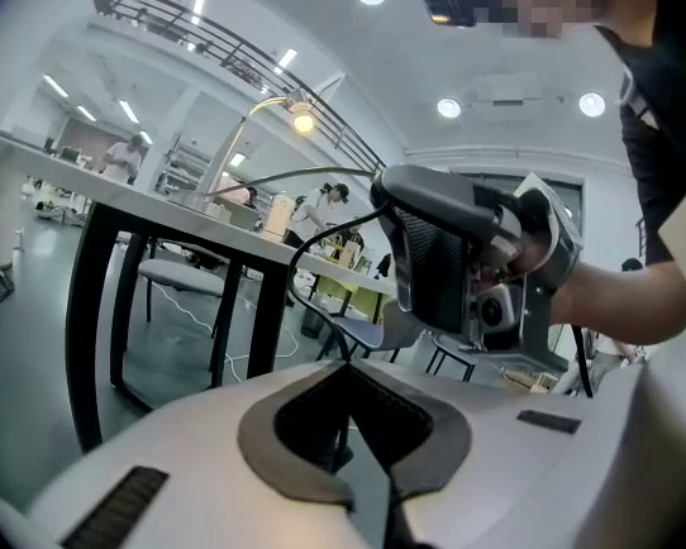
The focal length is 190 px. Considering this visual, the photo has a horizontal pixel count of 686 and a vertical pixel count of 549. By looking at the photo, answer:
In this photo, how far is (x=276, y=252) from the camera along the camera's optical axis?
167 mm

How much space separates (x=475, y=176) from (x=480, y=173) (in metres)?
0.156

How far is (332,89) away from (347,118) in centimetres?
81.8

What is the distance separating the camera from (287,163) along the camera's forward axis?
353.4 cm

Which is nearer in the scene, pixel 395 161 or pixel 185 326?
pixel 185 326

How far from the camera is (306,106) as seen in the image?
16.89 inches

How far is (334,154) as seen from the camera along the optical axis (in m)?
3.262

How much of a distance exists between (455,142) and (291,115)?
4.489 metres

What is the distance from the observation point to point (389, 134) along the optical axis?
4407 millimetres

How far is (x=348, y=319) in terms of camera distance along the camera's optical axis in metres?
1.341

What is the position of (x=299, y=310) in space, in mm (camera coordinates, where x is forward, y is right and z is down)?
(2466, -575, 478)

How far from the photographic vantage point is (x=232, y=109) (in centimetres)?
203.9

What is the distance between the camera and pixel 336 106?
10.750 ft

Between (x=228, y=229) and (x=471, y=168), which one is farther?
(x=471, y=168)

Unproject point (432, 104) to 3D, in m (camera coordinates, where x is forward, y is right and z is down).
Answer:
(3.473, 2.213, -4.223)

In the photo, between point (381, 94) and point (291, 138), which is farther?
point (381, 94)

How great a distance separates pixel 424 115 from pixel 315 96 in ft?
9.911

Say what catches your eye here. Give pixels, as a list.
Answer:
- table (157,204)
